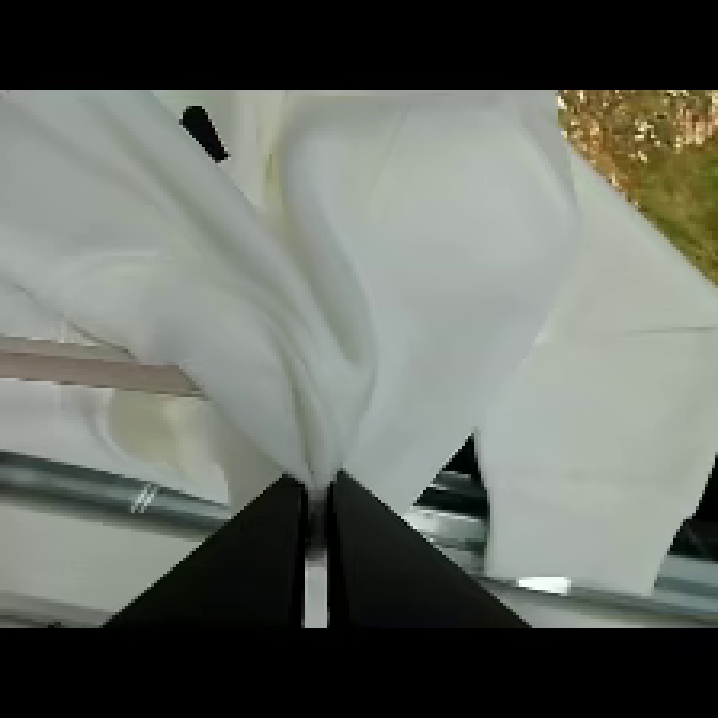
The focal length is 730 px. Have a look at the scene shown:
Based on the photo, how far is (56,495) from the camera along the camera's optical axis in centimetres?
44.8

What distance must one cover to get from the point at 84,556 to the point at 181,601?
0.359 meters

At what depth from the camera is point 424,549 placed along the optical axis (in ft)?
0.514

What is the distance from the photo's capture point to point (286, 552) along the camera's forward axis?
0.145 meters

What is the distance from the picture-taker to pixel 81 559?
0.459 meters

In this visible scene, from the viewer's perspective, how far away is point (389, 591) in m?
0.138

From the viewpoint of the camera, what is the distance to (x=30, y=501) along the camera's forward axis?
452 millimetres

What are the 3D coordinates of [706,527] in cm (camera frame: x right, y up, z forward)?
(22.0, -7.3, 41.0)

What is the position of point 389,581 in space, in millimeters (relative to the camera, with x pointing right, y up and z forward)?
(15, -35, 140)

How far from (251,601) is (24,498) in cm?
36.7

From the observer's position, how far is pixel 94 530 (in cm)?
45.2

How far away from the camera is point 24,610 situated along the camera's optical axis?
0.474 m

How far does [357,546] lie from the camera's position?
15.6 cm

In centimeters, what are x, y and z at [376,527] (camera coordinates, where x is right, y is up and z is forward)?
(1.4, -2.9, 16.3)

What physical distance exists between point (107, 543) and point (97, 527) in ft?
0.039

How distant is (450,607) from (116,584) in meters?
0.370
